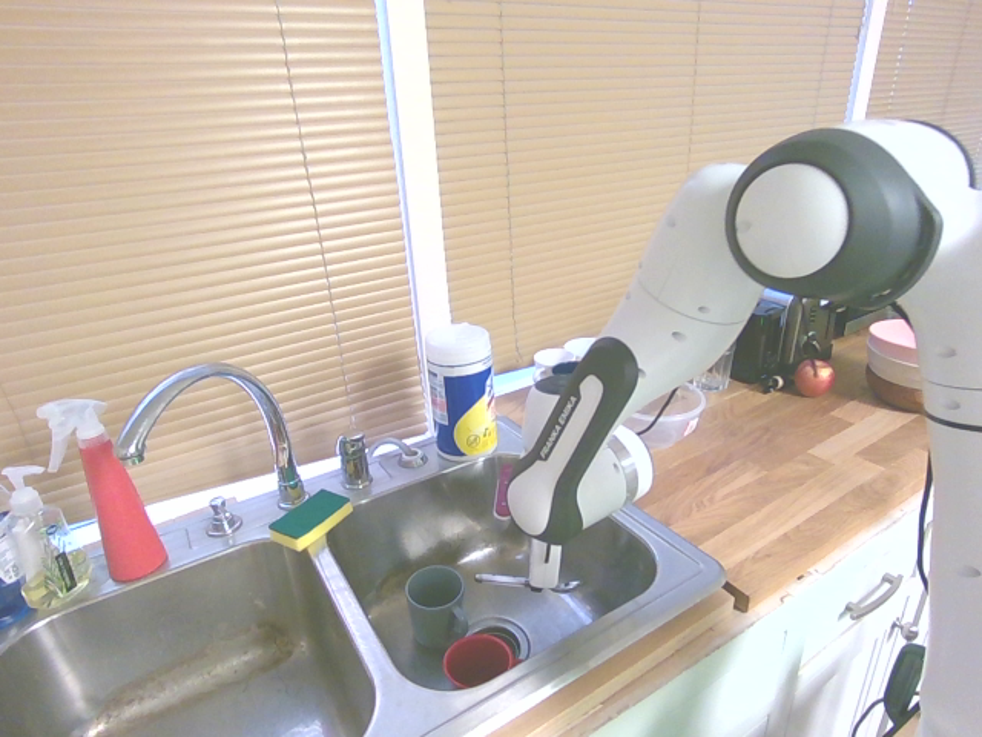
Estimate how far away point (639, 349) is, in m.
0.546
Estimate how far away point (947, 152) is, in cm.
40.6
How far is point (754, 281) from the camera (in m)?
0.496
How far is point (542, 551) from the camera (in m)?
0.751
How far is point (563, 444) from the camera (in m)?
0.603
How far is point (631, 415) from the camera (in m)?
0.570
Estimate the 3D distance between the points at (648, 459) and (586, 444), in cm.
14.9
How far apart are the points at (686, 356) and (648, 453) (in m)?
0.194
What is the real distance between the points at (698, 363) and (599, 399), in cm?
9.6
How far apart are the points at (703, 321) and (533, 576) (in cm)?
40.9
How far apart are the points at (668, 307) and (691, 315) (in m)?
0.020
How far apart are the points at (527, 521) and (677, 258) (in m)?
0.317
